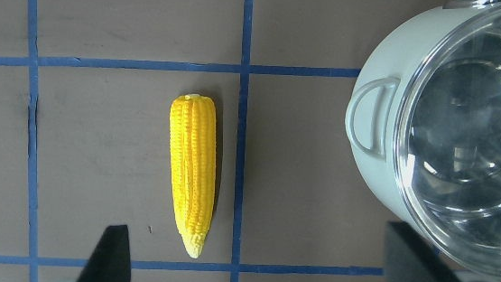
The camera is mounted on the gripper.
> From the camera's view, does the corn sit left or right of the gripper?
left
> Should the gripper translate right or left in the image frame to increase separation from the lid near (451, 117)?
left
> Advancing 0.1 m: do the gripper fingertips stop short of the lid?
yes
